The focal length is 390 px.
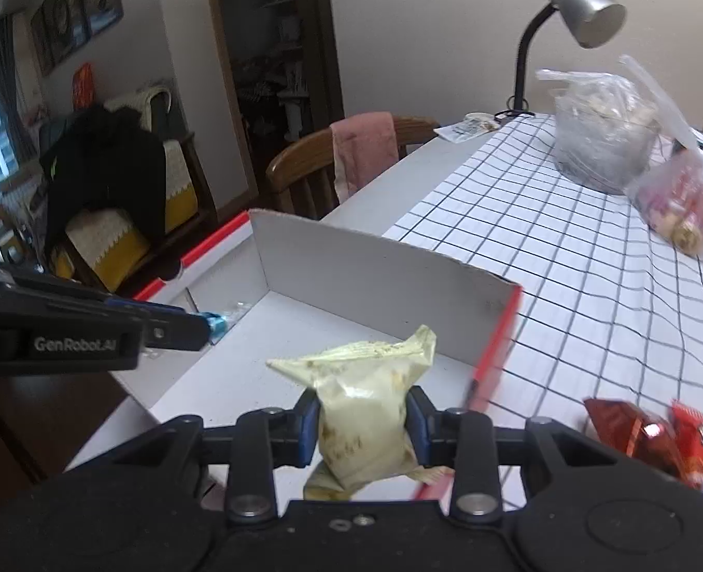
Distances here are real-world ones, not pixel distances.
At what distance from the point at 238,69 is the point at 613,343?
3.872 metres

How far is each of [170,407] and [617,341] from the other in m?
0.458

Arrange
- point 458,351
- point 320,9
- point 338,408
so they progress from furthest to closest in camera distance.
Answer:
point 320,9 → point 458,351 → point 338,408

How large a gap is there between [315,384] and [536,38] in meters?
1.055

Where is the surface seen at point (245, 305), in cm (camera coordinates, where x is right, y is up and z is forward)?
(-11.9, -2.1, 42.1)

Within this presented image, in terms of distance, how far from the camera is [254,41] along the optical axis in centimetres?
293.8

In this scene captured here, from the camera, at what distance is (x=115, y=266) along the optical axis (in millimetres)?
1552

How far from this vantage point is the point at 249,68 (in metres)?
3.218

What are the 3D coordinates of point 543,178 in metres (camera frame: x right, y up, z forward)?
(0.342, 0.197, 0.614)

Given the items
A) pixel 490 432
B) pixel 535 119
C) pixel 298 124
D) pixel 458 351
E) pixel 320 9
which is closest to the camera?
pixel 490 432

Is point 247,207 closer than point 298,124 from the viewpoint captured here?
Yes

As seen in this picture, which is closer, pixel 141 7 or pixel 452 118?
pixel 452 118

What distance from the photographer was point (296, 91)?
2.952 meters

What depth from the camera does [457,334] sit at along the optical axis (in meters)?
0.323

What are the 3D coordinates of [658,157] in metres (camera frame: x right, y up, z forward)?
(0.614, 0.271, 0.564)

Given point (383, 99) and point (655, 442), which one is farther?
point (383, 99)

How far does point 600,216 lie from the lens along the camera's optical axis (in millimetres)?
509

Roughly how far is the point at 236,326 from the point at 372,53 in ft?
3.407

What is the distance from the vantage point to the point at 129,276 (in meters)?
1.653

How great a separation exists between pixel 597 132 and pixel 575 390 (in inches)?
18.78

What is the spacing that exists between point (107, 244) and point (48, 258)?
0.357 m

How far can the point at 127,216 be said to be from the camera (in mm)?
1537

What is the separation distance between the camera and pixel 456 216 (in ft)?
1.751
